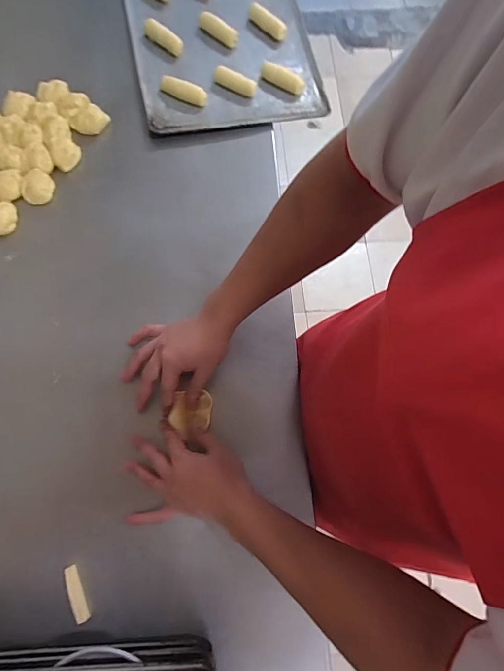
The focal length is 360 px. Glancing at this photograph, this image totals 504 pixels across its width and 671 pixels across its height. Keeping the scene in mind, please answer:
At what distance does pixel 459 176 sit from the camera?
0.729ft

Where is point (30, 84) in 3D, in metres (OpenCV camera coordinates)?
(-0.410, -0.461, 0.673)

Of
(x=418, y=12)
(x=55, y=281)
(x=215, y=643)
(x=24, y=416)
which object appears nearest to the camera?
(x=215, y=643)

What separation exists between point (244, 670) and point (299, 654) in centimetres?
7.5

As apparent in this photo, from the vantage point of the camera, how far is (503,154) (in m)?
0.19

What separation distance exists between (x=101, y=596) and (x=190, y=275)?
0.47 meters

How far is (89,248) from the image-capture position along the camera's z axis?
58.5 centimetres

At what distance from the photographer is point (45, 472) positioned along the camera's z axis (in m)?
0.47

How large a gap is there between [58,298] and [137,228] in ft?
0.57

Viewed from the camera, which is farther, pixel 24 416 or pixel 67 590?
pixel 24 416

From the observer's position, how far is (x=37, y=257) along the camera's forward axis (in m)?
0.57

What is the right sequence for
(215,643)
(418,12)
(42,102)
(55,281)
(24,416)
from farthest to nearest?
(418,12) > (42,102) > (55,281) > (24,416) > (215,643)

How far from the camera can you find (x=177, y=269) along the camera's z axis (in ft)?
1.93

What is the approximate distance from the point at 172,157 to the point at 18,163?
0.25 metres

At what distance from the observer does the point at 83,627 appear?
413mm

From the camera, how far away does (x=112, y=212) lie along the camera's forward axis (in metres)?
0.61

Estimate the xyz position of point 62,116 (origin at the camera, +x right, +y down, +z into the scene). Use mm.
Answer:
(-326, -372, 625)

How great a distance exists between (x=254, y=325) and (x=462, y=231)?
0.38m

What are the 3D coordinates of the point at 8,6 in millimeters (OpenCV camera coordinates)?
(-469, -628, 707)

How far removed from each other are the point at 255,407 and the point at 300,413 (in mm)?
66

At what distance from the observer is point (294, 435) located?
1.719 feet

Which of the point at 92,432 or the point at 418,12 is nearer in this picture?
the point at 92,432
